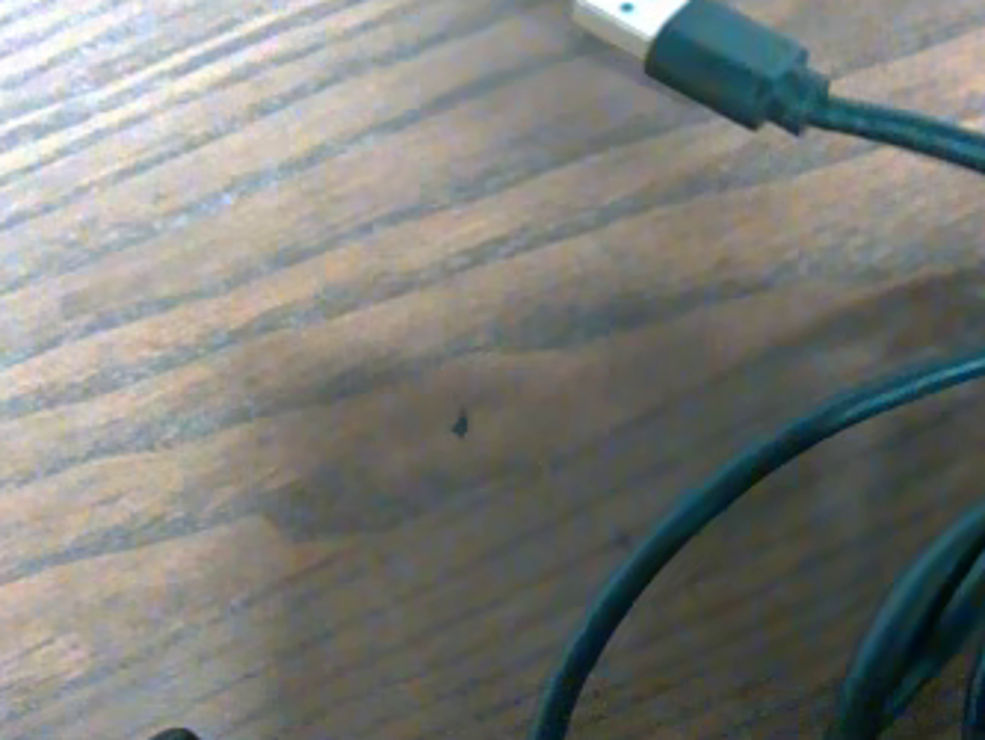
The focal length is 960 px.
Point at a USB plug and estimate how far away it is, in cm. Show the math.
Location: (711, 54)
Edge pixels: (676, 91), (721, 4)
Size in pixels = sqrt((721 - 676)^2 + (91 - 4)^2) = 98 px
Real size: about 1.5 cm
Distance = focal length * real size / size in pixels = 960 * 1.5 / 98 = 14.7 cm
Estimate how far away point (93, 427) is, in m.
0.152
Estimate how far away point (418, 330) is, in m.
0.149
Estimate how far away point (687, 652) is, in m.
0.136
